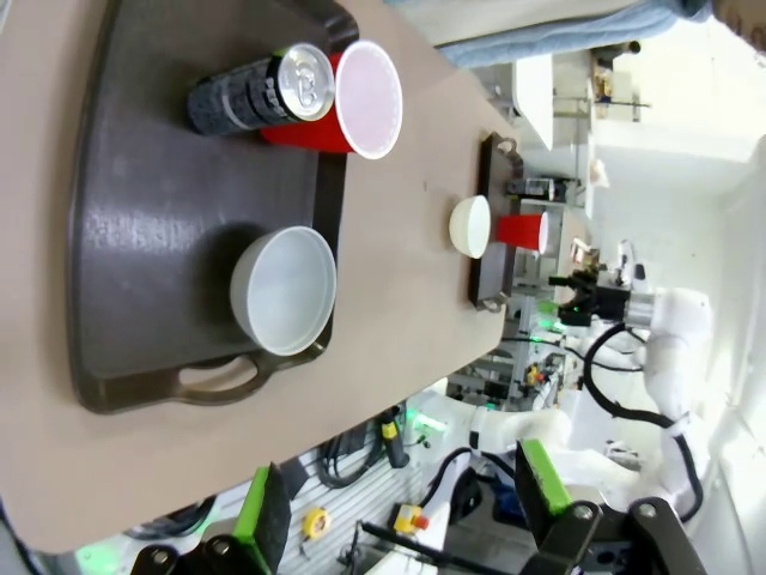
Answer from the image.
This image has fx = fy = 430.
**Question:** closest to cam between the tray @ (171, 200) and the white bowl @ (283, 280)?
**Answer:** tray

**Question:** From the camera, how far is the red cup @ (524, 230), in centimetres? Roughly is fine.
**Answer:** 97

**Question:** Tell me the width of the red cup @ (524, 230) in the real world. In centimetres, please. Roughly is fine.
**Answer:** 8

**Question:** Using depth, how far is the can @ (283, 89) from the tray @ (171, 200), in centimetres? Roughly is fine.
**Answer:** 13

